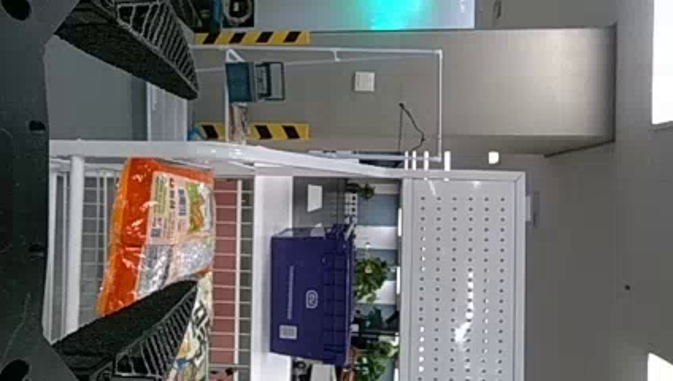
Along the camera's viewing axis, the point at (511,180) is 0.55 m out.
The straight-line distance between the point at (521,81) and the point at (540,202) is 1.29 m.
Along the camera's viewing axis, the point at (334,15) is 3.15 m out.
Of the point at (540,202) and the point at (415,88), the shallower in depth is the point at (415,88).
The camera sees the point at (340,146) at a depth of 2.53 m.
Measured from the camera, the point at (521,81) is 2.12 m away.
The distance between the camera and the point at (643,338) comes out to 1.82 m.
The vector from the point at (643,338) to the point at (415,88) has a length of 1.87 m.
